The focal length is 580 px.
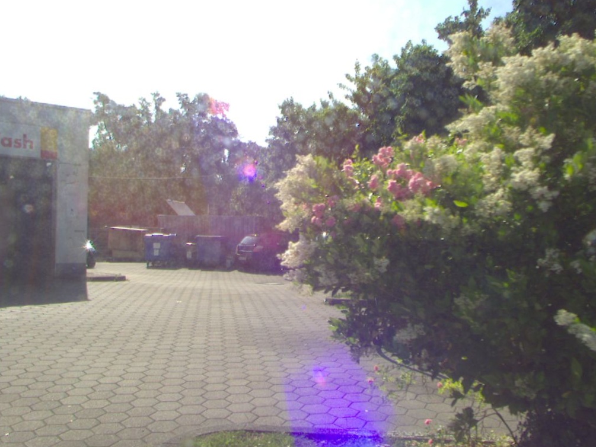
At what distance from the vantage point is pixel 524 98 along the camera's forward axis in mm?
2493

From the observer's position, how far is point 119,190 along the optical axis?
7848 centimetres

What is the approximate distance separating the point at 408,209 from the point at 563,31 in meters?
0.90

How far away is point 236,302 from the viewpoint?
10548mm

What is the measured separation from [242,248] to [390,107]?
25.3 feet

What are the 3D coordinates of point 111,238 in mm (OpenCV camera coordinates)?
(-9503, 726, 29297)

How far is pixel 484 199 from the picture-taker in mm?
2221

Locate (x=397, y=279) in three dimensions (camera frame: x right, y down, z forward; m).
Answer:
(0.45, 0.24, 2.66)

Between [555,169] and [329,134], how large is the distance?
23673mm

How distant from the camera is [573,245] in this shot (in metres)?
2.21

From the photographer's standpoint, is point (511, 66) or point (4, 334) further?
point (4, 334)

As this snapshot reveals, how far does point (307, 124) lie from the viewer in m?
26.1

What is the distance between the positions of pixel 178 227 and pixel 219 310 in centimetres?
1740

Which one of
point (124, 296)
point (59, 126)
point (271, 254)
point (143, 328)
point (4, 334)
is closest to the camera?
point (4, 334)

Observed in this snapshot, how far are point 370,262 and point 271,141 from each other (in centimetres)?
2453

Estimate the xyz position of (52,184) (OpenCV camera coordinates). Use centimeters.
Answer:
(-762, -115, 1775)

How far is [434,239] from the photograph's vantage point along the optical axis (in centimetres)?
256

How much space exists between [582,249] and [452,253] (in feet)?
1.57

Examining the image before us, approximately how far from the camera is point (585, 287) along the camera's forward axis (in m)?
2.10

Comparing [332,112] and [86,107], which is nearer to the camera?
[86,107]

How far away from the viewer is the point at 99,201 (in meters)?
75.1

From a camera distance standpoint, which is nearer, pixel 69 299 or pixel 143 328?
pixel 143 328

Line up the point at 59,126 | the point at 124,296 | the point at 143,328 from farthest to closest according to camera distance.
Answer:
1. the point at 59,126
2. the point at 124,296
3. the point at 143,328
